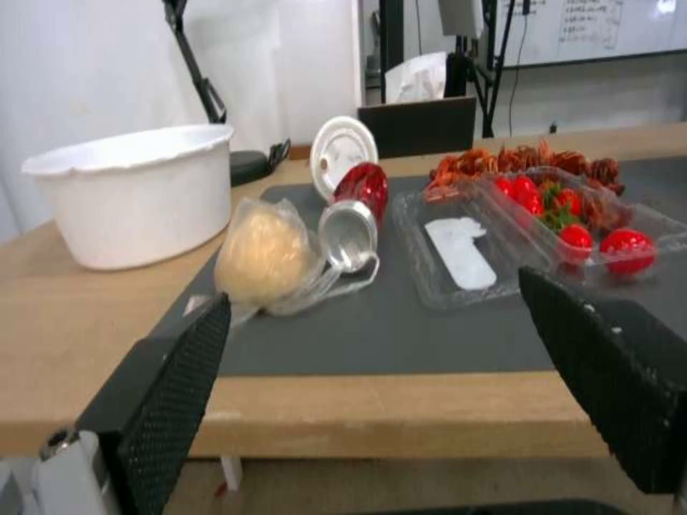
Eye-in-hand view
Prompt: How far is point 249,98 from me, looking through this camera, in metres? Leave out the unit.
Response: 0.790

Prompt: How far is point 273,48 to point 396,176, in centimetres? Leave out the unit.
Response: 37.3

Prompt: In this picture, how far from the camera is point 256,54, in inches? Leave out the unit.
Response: 29.9

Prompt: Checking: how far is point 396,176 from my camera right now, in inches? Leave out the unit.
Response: 23.4

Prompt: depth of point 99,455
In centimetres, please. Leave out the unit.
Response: 6.3

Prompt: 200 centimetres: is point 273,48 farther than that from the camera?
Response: No.

